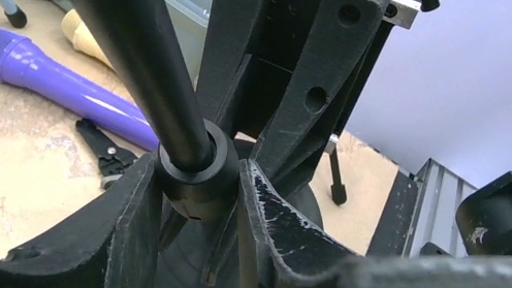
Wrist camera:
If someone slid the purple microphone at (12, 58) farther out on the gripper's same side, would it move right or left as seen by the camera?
left

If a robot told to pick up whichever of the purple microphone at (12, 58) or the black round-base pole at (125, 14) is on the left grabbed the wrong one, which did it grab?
the black round-base pole

